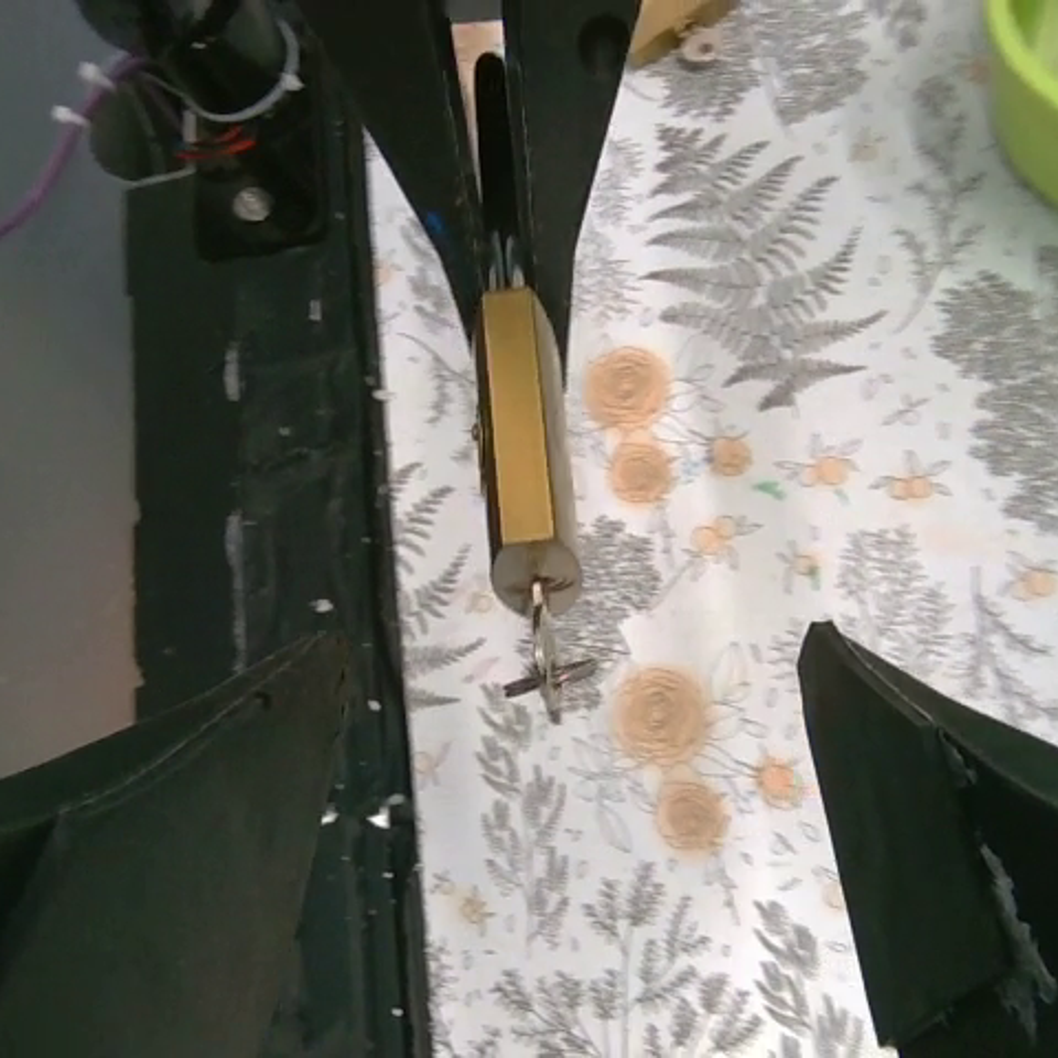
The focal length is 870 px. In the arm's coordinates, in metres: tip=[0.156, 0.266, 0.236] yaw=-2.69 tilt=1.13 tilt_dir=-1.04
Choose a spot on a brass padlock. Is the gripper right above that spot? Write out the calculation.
Brass padlock: at (525, 463)
Where the gripper would land: (664, 718)
Error right in the image ≈ -0.004 m
Error up in the image ≈ 0.026 m
Image right, in the arm's axes = (cos(yaw), sin(yaw)) = (cos(-2.69), sin(-2.69)) = (-0.900, -0.436)
Image up, in the arm's axes = (-sin(yaw), cos(yaw)) = (0.436, -0.900)
Move = error right · image right + error up · image up = -0.004 · (-0.900, -0.436) + 0.026 · (0.436, -0.900) = (0.015, -0.022) m
Target = tip + move = (0.156, 0.266) + (0.015, -0.022) = (0.171, 0.244) m
Distance to move = √(0.015² + (-0.022)²) = 0.027 m
Lined up (within 0.02 m)? 0.027 ≥ 0.02, so no
